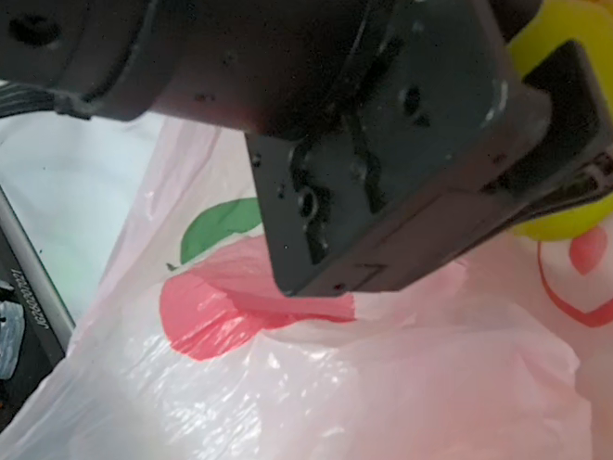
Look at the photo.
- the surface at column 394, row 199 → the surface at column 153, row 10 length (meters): 0.046
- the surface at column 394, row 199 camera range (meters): 0.106
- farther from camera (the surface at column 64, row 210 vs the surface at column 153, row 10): surface at column 64, row 210
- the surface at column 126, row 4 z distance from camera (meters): 0.092
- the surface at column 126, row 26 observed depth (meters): 0.094
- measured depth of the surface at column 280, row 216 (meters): 0.134
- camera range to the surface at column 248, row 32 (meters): 0.100
